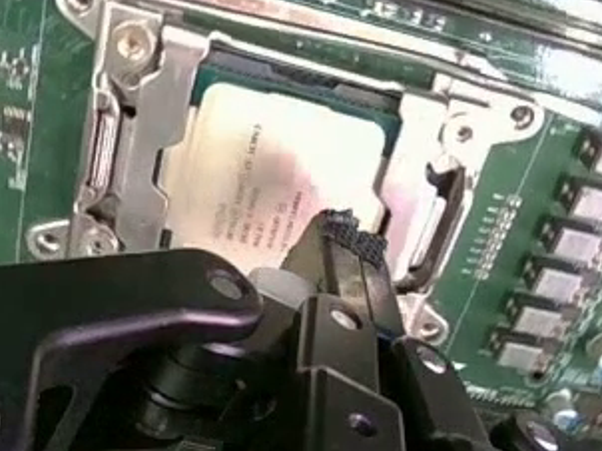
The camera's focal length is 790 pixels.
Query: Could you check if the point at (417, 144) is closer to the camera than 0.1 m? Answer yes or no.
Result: no
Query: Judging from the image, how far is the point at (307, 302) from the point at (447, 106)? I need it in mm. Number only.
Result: 58
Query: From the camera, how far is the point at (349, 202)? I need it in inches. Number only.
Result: 7
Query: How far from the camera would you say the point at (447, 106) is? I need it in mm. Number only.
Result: 163
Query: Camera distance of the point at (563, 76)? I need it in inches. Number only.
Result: 7
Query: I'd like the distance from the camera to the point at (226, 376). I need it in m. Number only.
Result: 0.11
